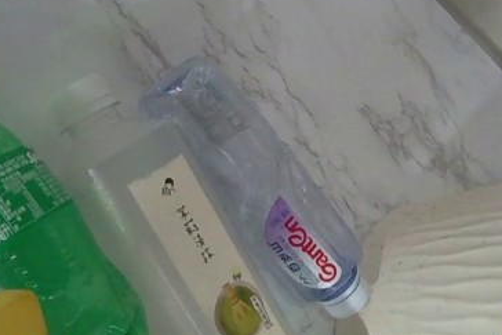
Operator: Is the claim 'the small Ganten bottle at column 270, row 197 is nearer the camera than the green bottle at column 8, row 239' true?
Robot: no
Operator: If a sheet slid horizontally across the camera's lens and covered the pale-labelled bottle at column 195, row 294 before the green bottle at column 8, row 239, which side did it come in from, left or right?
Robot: right
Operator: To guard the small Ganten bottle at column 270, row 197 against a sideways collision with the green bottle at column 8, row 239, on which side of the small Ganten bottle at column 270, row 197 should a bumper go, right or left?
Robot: left
